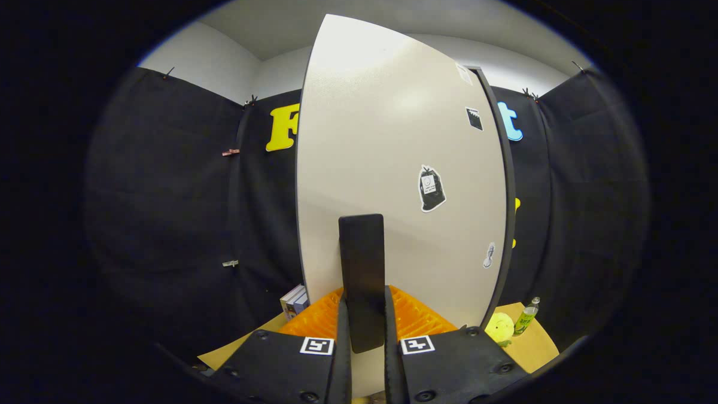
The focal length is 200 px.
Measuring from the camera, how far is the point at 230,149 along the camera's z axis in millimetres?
883

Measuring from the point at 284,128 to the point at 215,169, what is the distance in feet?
1.431

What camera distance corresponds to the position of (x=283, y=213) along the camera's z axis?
2.889 feet

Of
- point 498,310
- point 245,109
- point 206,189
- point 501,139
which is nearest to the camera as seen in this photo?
point 501,139

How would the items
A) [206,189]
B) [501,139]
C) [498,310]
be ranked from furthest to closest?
[206,189] → [498,310] → [501,139]

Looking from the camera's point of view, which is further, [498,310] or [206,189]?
[206,189]

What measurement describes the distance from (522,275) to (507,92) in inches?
48.10

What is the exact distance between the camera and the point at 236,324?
0.704 meters

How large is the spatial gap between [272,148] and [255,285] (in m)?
0.837

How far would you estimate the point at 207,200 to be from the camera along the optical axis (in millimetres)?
750

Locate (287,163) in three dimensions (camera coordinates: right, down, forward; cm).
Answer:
(-34.4, -21.0, 88.2)

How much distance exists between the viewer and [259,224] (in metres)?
0.887

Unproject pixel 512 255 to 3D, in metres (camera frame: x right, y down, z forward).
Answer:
(0.805, 0.322, 0.766)

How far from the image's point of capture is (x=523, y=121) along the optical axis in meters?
0.693

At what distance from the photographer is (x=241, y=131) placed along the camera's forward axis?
0.914 metres

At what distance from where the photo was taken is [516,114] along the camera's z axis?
2.306ft

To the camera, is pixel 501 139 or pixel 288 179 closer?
pixel 501 139

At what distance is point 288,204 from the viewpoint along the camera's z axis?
0.880 metres

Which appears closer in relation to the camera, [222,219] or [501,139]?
[501,139]

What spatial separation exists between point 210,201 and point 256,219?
26.8cm

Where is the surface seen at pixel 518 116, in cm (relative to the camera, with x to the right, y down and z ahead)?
(85.8, -54.6, 70.0)

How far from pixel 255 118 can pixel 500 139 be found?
1.145m

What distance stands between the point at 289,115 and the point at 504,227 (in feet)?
3.341
